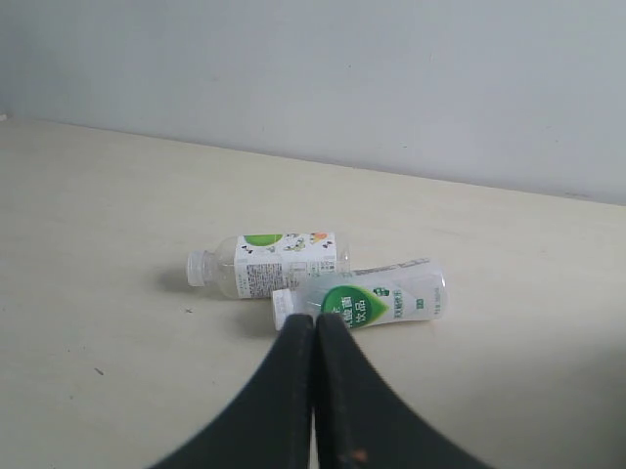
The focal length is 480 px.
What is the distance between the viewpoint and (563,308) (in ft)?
1.771

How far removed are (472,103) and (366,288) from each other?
36.0 centimetres

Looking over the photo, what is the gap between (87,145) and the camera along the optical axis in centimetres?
91.6

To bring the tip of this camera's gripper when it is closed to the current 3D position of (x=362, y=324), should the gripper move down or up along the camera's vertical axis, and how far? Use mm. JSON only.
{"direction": "down", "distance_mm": 79}

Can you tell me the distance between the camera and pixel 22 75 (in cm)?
96.8

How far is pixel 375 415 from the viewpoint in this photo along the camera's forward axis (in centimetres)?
7.4

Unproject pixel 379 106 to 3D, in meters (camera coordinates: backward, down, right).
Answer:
(-0.750, -0.169, 0.105)

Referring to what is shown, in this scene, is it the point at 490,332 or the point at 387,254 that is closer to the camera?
the point at 490,332

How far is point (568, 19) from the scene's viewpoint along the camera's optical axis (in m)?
0.594

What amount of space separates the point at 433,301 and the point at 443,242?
6.29 inches

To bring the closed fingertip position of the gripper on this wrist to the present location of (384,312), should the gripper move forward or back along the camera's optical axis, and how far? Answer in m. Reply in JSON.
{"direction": "forward", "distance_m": 0.375}

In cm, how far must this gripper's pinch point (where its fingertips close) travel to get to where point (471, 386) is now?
39.2

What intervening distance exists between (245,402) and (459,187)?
728mm

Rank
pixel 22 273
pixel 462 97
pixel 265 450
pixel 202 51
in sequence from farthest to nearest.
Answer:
pixel 202 51 > pixel 462 97 > pixel 22 273 > pixel 265 450

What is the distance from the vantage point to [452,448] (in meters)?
0.065

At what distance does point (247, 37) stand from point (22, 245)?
17.48 inches

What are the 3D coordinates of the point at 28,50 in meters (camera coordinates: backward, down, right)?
(-0.926, -0.315, -0.538)

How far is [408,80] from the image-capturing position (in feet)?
2.332

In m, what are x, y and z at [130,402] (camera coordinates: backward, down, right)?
(-0.452, 0.173, -0.168)

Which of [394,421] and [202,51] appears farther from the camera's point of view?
[202,51]

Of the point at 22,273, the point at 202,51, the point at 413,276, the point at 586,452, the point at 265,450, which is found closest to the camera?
the point at 265,450

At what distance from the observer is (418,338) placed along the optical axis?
507 millimetres

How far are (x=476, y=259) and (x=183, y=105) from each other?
0.575 metres

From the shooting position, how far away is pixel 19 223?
2.309ft

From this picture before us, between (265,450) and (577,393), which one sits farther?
(577,393)

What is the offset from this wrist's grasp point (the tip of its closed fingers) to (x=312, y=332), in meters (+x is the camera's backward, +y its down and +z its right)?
(0.016, -0.008, -0.001)

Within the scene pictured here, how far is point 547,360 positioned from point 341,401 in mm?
478
